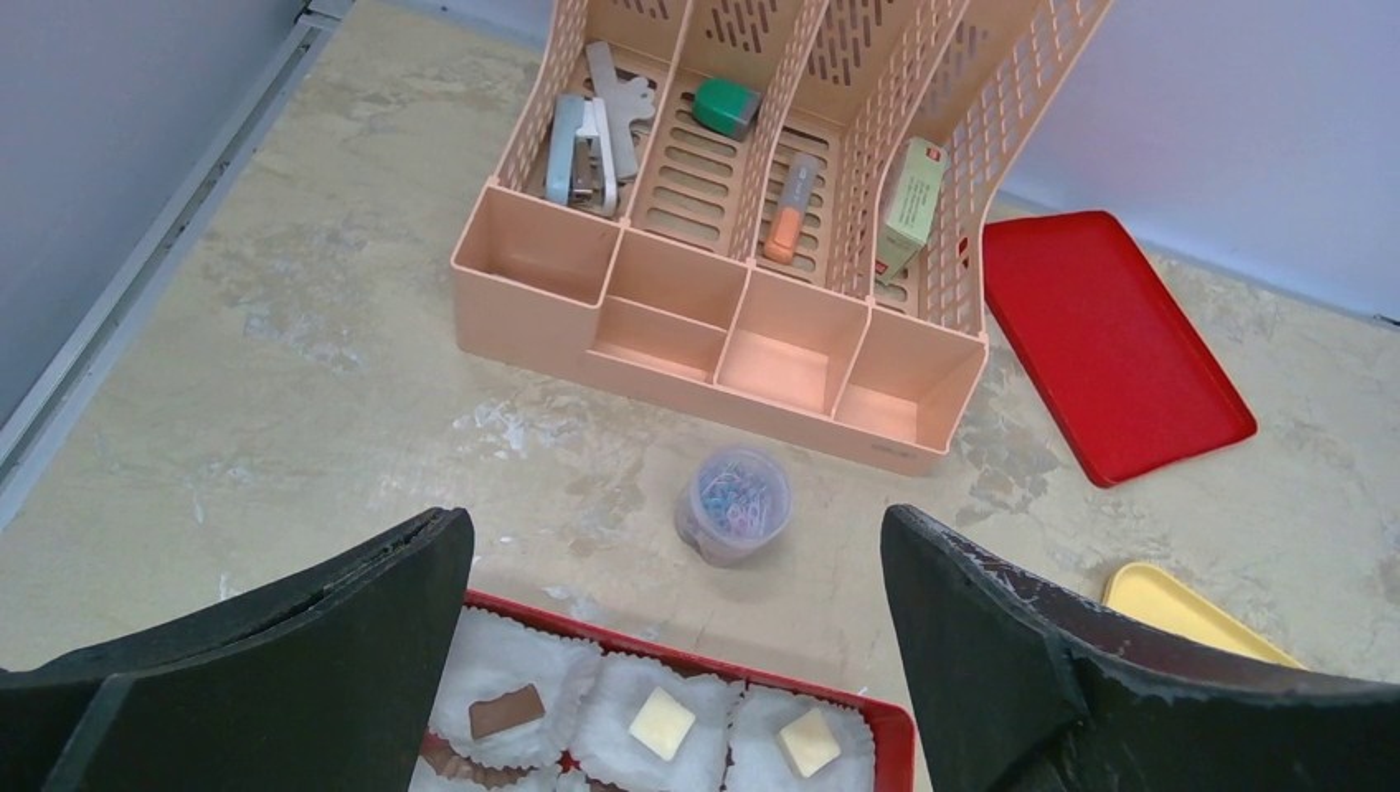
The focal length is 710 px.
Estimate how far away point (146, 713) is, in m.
0.063
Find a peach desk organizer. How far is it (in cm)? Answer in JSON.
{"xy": [639, 304], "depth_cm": 43.2}
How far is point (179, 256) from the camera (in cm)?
43.7
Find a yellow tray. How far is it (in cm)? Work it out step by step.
Location: (1144, 593)
Edges: (1111, 578), (1277, 647)
Size in the image = √((1277 − 1111)² + (647 − 578)²) = 180 px
Real size ≈ 13.4 cm
Depth = focal length × real size / size in the image = 710 × 13.4 / 180 = 52.9 cm
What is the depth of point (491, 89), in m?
0.564
